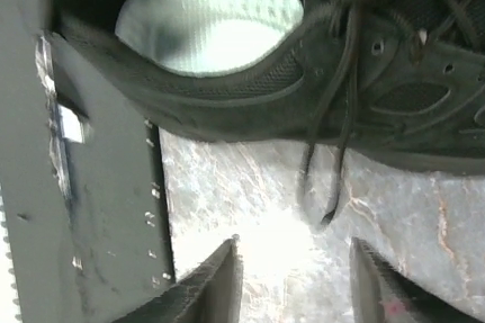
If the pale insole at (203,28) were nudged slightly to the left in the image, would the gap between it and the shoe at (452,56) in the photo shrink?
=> No.
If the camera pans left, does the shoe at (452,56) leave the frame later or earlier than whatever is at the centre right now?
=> Earlier.
